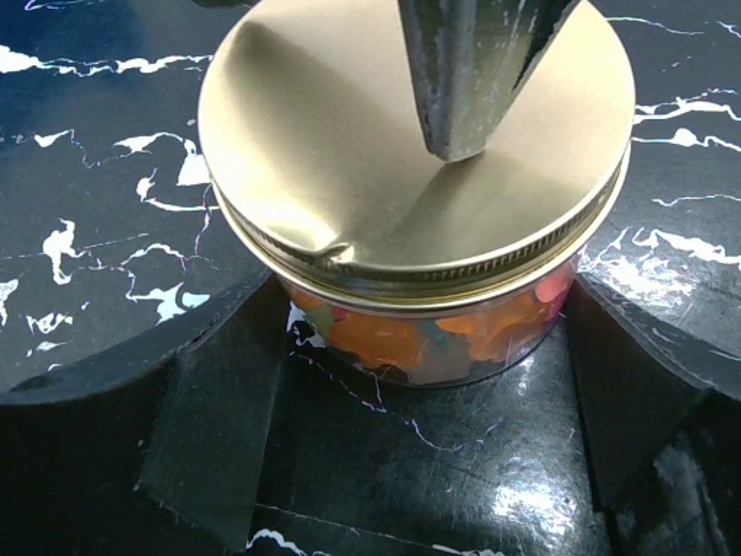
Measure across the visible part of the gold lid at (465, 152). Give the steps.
Actual span: about 7.8 cm
Opposite edges: (203, 85), (617, 191)
Span in pixels = sqrt((617 - 203)^2 + (191 - 85)^2) = 427 px
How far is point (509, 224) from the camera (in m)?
0.089
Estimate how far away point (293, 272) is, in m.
0.096
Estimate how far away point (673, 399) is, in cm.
8.5
